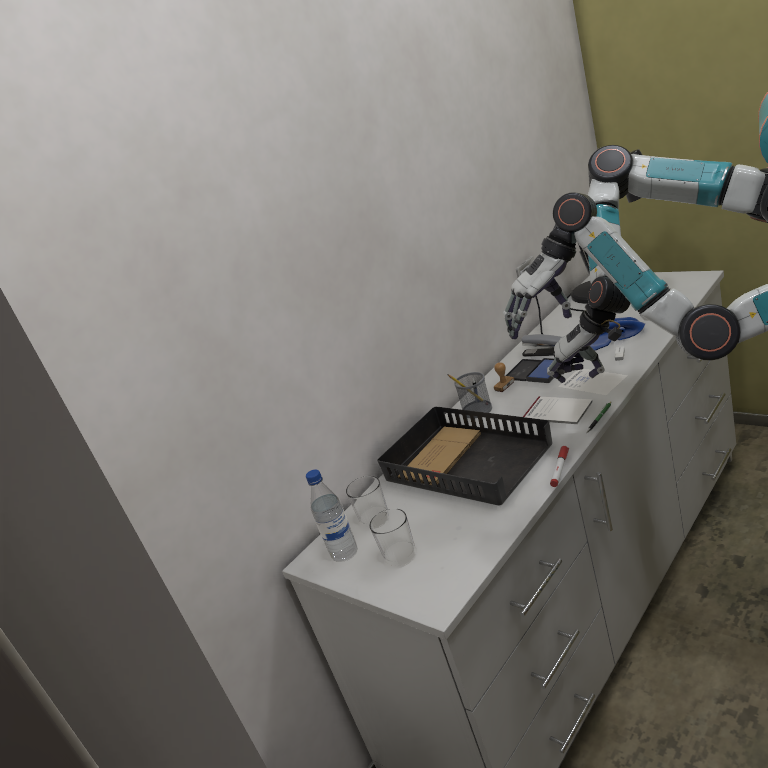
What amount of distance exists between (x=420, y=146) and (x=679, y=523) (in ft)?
4.432

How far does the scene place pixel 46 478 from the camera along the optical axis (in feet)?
0.347

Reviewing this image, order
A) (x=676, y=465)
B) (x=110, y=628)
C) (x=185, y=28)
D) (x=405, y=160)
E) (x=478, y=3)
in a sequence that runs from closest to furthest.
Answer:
(x=110, y=628) → (x=185, y=28) → (x=405, y=160) → (x=478, y=3) → (x=676, y=465)

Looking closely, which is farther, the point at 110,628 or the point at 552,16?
the point at 552,16

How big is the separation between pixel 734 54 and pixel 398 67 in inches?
43.59

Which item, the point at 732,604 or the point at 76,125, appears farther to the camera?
the point at 732,604

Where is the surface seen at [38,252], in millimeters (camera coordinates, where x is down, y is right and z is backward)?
(-214, -562, -1192)

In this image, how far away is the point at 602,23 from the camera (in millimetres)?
2375

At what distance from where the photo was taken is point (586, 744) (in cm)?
184.3

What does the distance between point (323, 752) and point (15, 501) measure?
190.0 cm

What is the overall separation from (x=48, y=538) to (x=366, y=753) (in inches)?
79.86

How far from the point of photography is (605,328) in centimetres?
156.7

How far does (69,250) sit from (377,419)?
2.804 ft

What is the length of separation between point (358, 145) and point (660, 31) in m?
1.209

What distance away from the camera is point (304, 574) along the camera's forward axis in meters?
1.586

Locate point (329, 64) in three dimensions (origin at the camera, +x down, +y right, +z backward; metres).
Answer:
(-0.711, -0.121, -1.629)

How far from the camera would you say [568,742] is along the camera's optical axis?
1667 mm

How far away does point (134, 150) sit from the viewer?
1302mm

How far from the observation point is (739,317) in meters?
1.249

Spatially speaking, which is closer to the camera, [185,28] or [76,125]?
[76,125]

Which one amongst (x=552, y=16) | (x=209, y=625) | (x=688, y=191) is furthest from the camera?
(x=552, y=16)

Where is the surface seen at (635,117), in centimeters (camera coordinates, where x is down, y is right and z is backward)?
(-89.6, 84.6, -246.3)

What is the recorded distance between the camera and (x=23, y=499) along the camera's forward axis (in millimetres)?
104
